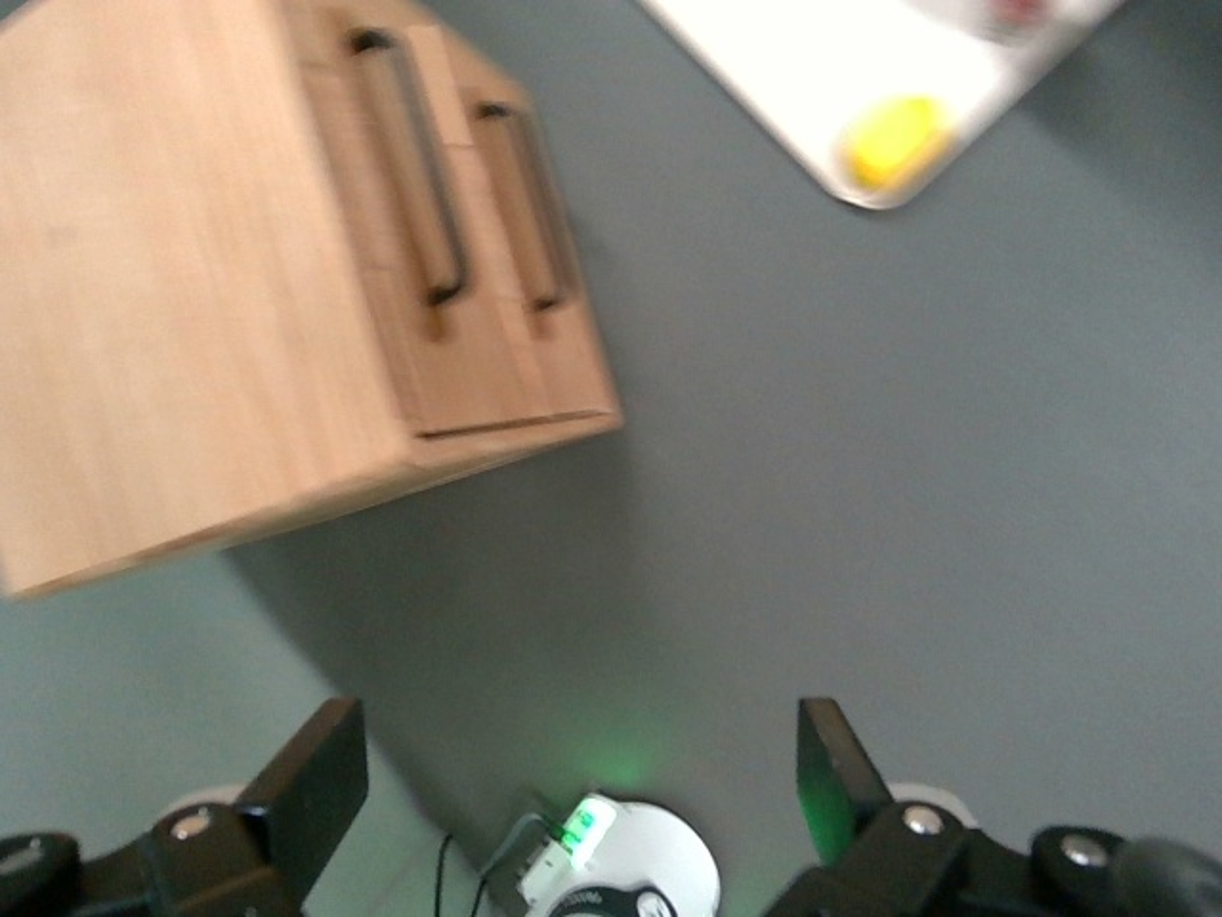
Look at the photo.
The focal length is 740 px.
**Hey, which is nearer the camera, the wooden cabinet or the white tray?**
The wooden cabinet

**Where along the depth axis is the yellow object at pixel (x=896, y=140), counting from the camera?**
563 millimetres

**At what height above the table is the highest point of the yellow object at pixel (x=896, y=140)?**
33 millimetres

